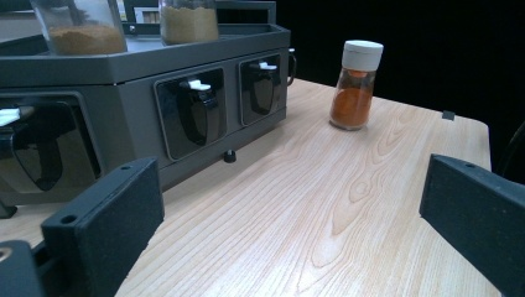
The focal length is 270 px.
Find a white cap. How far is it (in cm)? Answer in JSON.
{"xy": [363, 56], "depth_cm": 36.3}
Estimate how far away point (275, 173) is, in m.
0.303
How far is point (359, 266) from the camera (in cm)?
19.5
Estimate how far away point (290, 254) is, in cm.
20.1
